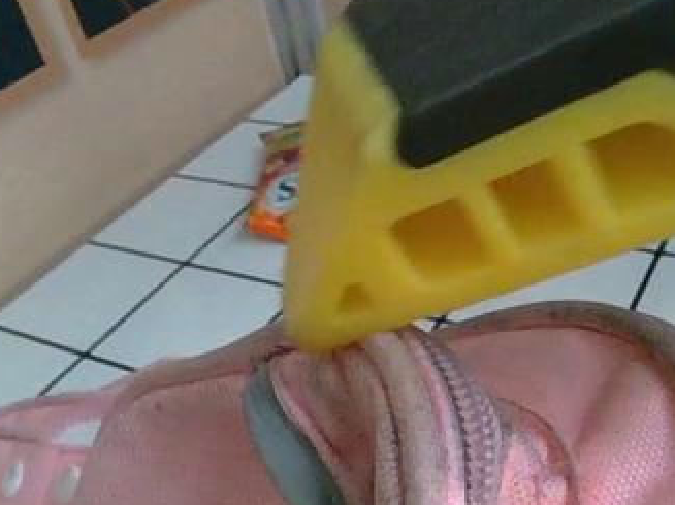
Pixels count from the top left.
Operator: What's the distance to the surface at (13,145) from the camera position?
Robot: 615 millimeters.
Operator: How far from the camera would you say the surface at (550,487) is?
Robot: 98 millimeters.
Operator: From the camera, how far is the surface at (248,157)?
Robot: 696 millimeters.
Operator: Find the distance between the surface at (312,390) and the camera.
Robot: 107 millimeters.
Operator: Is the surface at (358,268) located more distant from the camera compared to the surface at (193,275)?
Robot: No.
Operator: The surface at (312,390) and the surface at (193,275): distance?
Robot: 469 millimeters.
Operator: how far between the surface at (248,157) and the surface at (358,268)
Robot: 613 millimeters.
